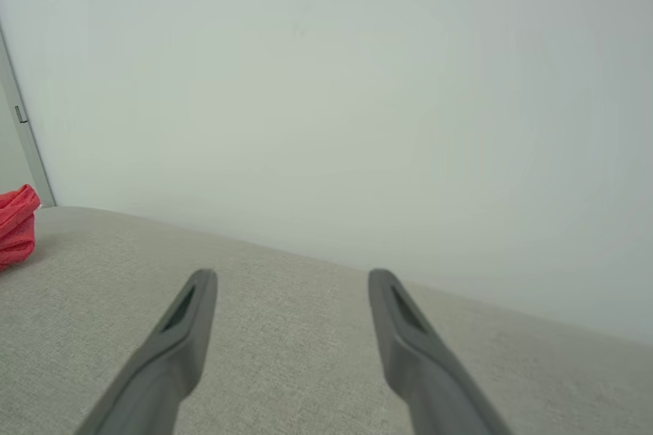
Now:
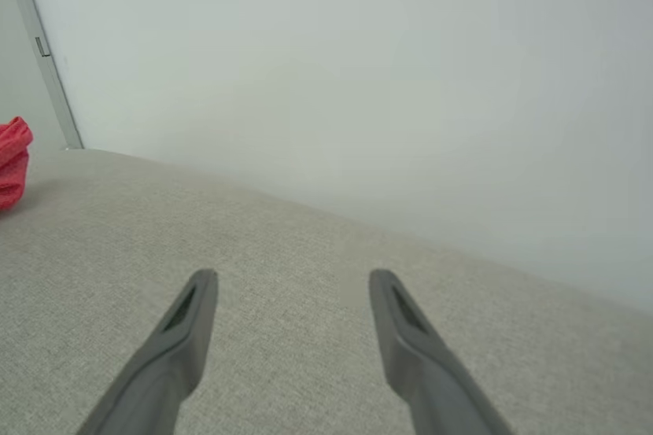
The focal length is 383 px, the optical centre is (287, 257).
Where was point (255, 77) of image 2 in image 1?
[221, 144]
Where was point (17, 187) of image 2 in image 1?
[29, 243]
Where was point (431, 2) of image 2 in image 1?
[356, 92]
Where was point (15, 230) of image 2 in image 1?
[31, 279]
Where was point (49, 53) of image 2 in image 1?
[26, 120]
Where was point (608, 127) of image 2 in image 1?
[490, 180]
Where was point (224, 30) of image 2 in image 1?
[194, 106]
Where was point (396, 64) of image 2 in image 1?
[334, 136]
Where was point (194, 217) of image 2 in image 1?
[182, 261]
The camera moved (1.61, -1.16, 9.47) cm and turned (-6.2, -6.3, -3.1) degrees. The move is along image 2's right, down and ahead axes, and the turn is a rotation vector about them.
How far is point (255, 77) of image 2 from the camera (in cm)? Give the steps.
Same point in image 1: (221, 144)
Lens distortion: small
With the camera's turn undone = (221, 144) rotated by (6.2, 6.3, 3.1) degrees = (269, 97)
Disparity in y = 97 - 77 = 20 px
Pixels from centre = 97 - 257 = -160 px
Depth = (focal length × move down - pixels from centre × move ahead) / disparity = (383 × (-1.16) - (-160) × 9.47) / 20 = (-444.28 - (-1515.2)) / 20 = 1070.92 / 20 = 53.5 cm
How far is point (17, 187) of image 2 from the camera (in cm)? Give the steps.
Same point in image 1: (29, 243)
Lens distortion: small
With the camera's turn undone = (29, 243) rotated by (6.2, 6.3, 3.1) degrees = (86, 191)
Disparity in x = 86 - 17 = 69 px
Pixels from centre = 86 - 287 = -201 px
Depth = (focal length × move right - pixels from centre × move ahead) / disparity = (383 × 1.61 - (-201) × 9.47) / 69 = (616.63 - (-1903.47)) / 69 = 2520.1 / 69 = 36.5 cm
